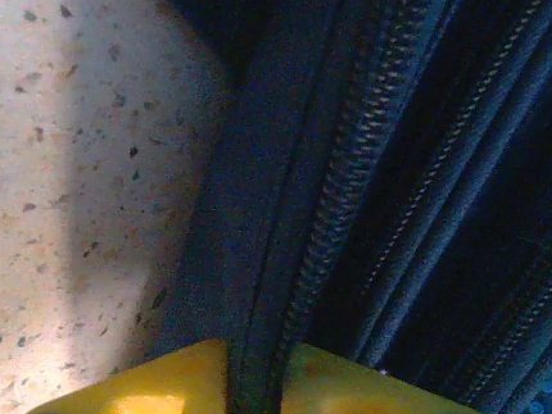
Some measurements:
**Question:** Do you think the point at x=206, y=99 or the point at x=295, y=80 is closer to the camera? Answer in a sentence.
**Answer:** That would be the point at x=295, y=80.

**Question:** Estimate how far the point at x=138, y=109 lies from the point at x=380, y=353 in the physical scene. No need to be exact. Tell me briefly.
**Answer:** Looks like 7 cm.

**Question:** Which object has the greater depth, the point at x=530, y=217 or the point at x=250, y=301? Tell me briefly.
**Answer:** Looks like the point at x=530, y=217.

